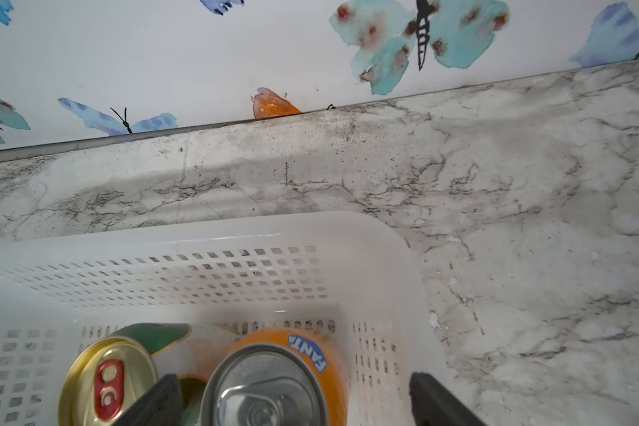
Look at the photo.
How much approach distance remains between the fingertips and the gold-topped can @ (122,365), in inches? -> About 1 inch.
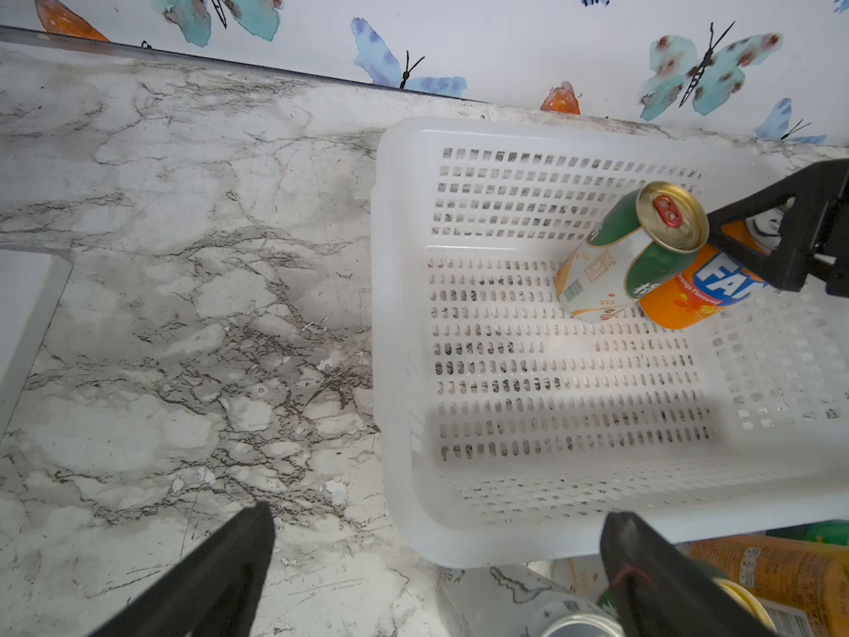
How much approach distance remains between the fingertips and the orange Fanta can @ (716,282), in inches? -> About 8 inches.
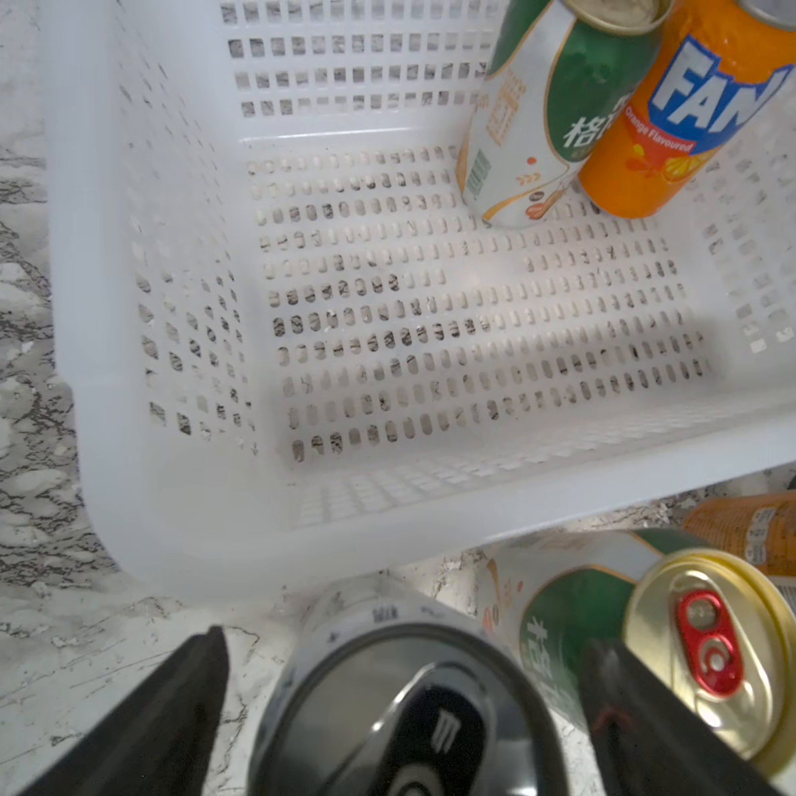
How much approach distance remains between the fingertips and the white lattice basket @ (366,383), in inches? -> About 6 inches.
